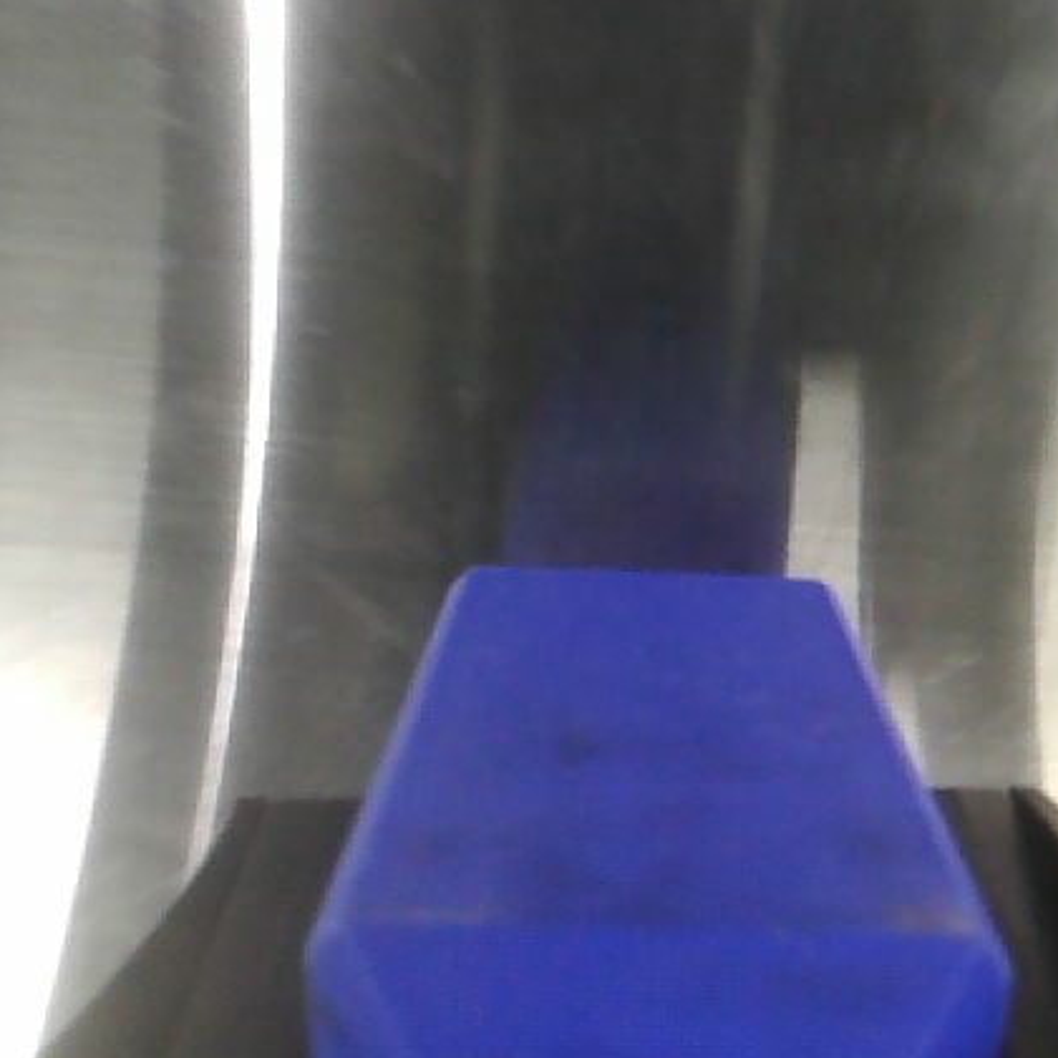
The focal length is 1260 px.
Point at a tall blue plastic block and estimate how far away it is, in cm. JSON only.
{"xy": [653, 933], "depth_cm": 6.9}
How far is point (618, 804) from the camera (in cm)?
8.0
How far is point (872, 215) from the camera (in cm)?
15.2
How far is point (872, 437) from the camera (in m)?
0.16
